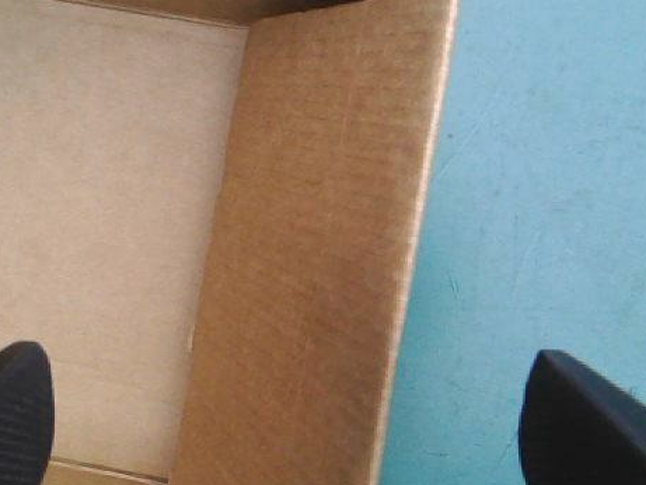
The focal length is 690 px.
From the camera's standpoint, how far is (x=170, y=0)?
0.782 ft

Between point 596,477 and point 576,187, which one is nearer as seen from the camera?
point 596,477

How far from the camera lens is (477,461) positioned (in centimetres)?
27.1

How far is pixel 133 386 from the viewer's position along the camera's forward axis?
0.877 ft

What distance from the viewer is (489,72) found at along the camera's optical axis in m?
0.263

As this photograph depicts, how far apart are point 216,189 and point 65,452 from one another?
118 mm

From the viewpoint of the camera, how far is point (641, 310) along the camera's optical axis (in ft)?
0.873

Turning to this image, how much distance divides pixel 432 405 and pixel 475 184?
8.6 centimetres

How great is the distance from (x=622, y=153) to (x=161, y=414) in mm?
199

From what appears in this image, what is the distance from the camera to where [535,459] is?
120 mm

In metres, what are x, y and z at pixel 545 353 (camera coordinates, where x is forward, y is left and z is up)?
(0.119, -0.037, -0.018)

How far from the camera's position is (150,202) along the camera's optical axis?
0.262 metres

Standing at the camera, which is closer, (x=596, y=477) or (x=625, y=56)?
(x=596, y=477)

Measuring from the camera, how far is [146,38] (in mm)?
258

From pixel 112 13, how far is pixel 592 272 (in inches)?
8.07

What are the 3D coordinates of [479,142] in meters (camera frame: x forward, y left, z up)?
(0.265, -0.059, 0.038)

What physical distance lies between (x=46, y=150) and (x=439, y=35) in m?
0.171

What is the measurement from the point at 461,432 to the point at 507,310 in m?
0.050

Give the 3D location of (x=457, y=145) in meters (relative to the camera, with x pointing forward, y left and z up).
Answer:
(0.265, -0.051, 0.037)

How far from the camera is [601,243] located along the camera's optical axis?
0.265 metres
